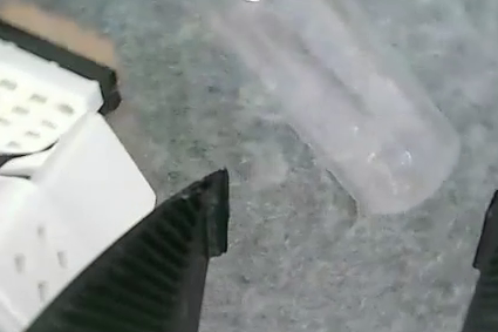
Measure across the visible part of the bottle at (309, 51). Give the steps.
Actual span ≈ 4.6 cm
Endpoints: (266, 87), (361, 8)
Span in the image = sqrt((361 - 266)^2 + (87 - 8)^2) = 124 px
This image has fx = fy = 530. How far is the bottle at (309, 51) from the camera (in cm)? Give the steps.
Depth = focal length * actual span / span in the image = 530 * 4.6 / 124 = 19.7 cm
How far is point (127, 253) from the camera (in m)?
0.10
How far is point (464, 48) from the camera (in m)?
0.19
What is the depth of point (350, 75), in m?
0.20
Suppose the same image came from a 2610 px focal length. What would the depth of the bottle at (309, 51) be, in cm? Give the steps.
Depth = focal length * actual span / span in the image = 2610 * 4.6 / 124 = 96.8 cm
